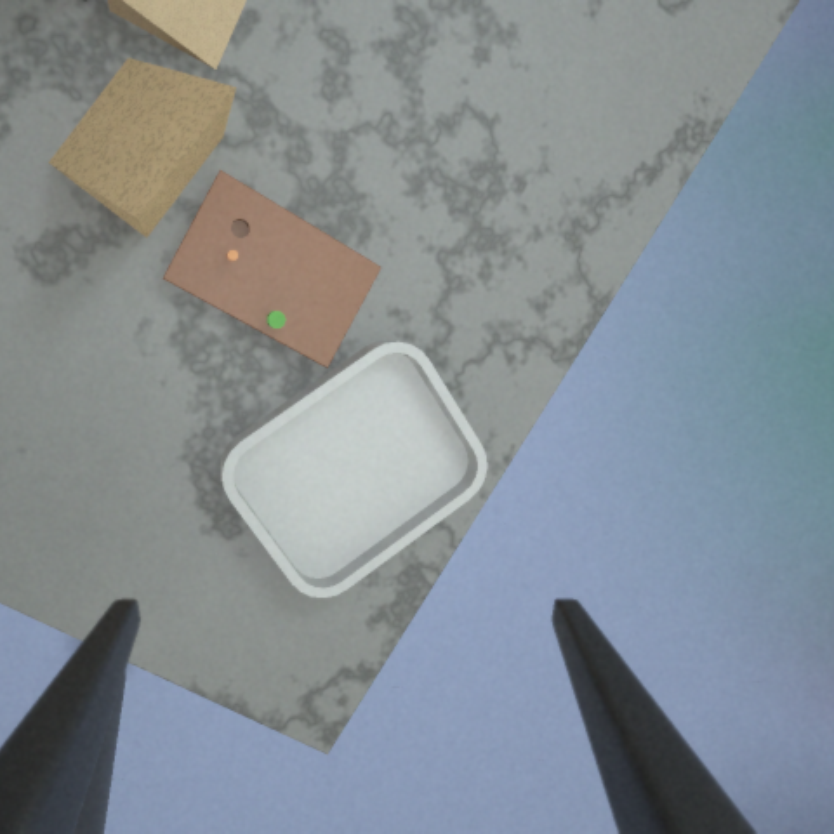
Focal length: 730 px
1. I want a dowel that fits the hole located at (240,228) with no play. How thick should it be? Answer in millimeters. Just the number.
10
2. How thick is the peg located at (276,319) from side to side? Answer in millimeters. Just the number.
10
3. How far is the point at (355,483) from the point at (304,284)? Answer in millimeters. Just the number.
127
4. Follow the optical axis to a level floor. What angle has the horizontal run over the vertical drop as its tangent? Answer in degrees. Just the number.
20
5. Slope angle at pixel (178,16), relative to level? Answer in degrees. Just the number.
27
